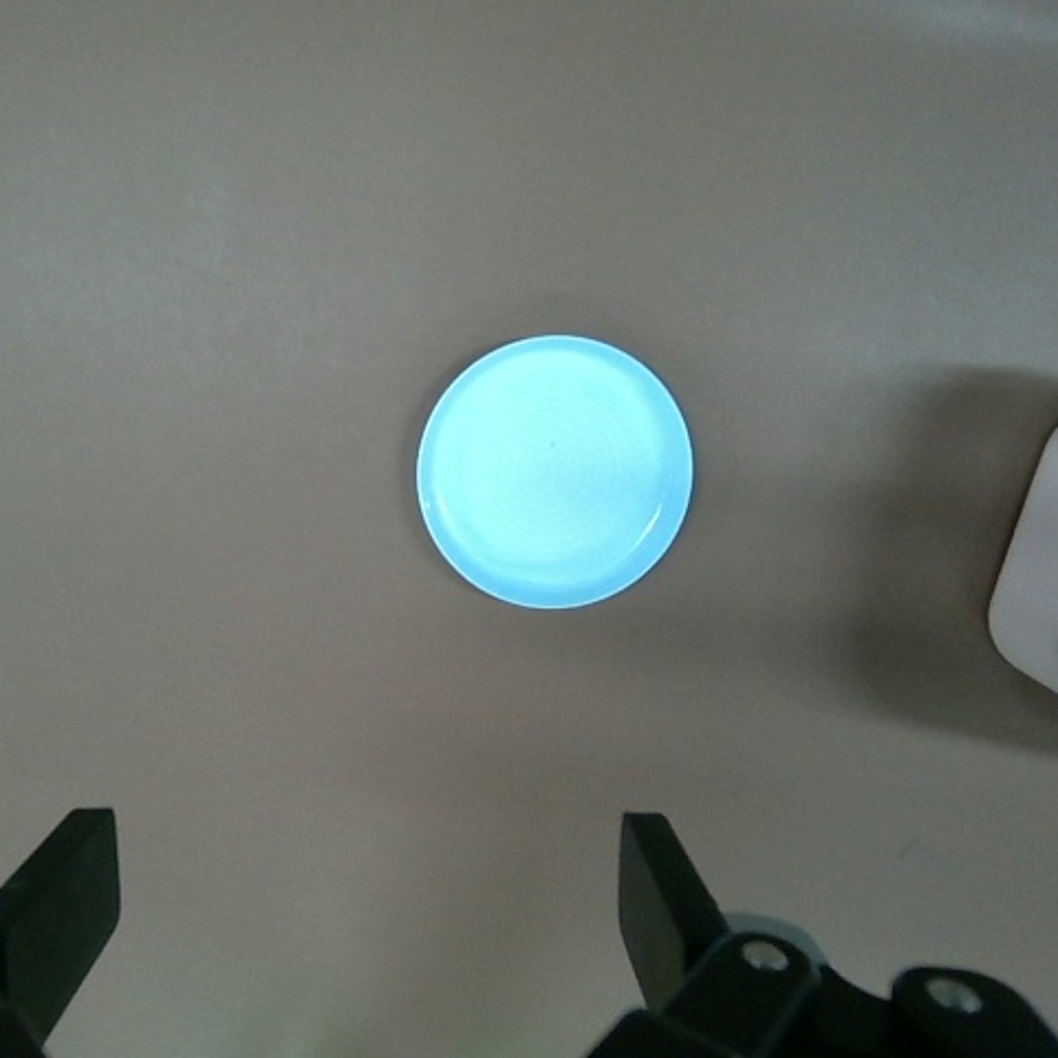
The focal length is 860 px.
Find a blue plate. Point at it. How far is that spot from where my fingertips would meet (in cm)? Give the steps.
Where the fingertips would meet: at (367, 861), depth ≈ 16.4 cm
Blue plate: at (556, 470), depth ≈ 59.0 cm
Forward = object depth − fingertip depth = 59.0 − 16.4 = 42.6 cm
Right of the fingertips ≈ 10.3 cm
Down from the fingertips ≈ -10.9 cm
Distance = √(forward² + right² + down²) = √(42.6² + 10.3² + (-10.9)²) = 45.2 cm
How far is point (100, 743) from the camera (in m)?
0.645
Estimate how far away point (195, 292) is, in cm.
58.3
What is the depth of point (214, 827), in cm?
65.4
